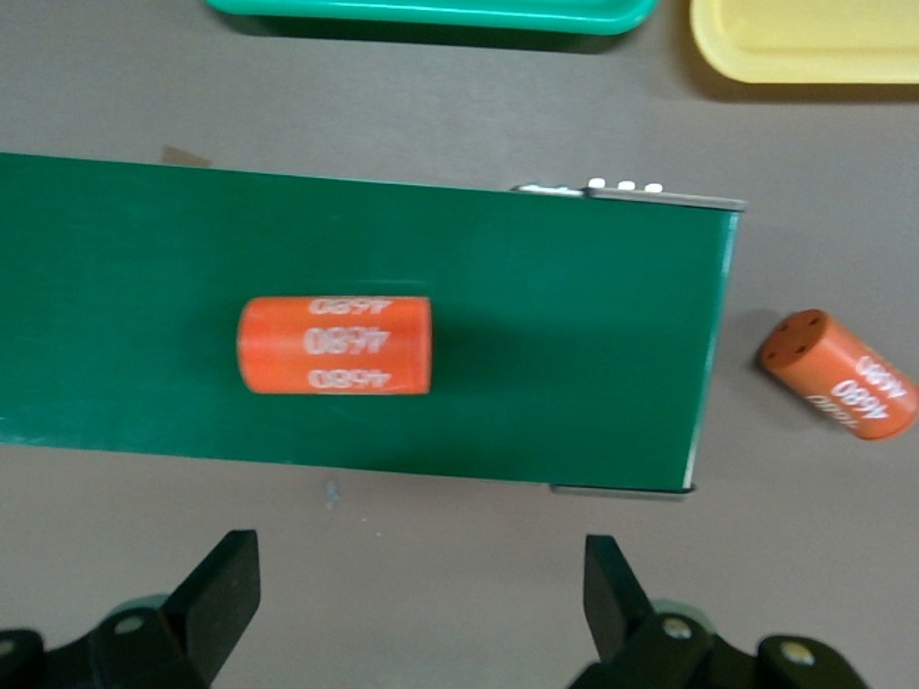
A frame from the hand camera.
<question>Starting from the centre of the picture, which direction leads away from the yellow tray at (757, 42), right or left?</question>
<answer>Left</answer>
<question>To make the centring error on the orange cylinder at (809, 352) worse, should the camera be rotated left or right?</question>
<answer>Left</answer>
